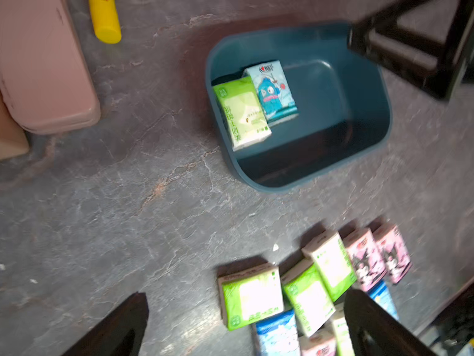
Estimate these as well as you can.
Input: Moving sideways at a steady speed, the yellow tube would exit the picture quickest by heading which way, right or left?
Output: left
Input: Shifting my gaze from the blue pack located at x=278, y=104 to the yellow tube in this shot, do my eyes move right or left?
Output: left
